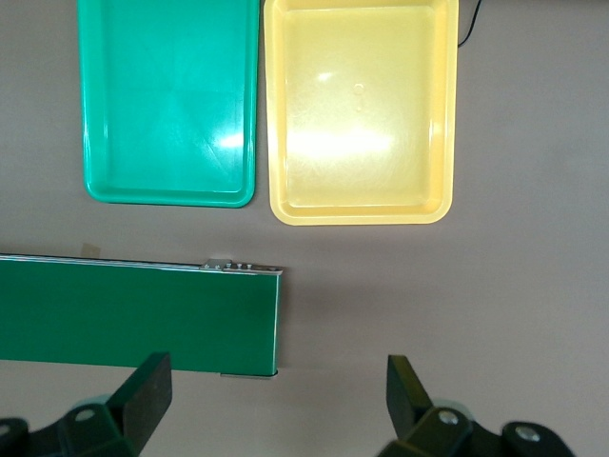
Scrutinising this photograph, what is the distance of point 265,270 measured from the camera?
516 millimetres

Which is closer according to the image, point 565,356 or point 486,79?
point 486,79

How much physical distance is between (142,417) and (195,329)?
1.377 feet

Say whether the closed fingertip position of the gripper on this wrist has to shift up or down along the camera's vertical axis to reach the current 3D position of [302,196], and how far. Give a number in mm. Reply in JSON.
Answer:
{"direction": "up", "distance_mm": 110}

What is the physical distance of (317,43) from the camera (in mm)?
532

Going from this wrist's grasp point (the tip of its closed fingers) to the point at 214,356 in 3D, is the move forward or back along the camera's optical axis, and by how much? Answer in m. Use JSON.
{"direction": "forward", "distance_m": 0.363}

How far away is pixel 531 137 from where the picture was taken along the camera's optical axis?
21.38 inches

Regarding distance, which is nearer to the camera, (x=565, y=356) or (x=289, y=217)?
(x=289, y=217)

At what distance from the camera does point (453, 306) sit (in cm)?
57.8

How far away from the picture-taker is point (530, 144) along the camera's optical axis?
0.54 m

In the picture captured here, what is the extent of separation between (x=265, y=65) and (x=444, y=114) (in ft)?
0.88

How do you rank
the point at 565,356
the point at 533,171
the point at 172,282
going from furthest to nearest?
the point at 565,356 → the point at 533,171 → the point at 172,282

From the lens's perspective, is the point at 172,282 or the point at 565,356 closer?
the point at 172,282

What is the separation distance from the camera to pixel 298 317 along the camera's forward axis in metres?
0.58

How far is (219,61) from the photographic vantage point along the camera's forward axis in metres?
0.54

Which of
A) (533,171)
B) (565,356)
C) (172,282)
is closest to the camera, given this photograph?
(172,282)

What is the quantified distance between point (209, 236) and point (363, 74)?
335 mm

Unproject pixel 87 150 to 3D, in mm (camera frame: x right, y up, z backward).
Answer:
(-323, 116, -538)

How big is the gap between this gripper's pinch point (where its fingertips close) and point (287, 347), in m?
0.45

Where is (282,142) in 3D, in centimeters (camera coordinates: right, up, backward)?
(-3.6, 12.9, -54.1)

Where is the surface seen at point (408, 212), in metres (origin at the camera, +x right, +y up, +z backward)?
(0.151, 0.025, -0.546)

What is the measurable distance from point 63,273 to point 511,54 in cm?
71.4

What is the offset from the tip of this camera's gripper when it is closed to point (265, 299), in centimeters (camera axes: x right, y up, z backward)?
(-4.8, -3.7, -35.3)

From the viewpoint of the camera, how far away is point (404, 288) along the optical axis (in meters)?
0.58

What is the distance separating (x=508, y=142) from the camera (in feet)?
1.79

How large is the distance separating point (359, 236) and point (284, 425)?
339 mm

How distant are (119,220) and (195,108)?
21.1cm
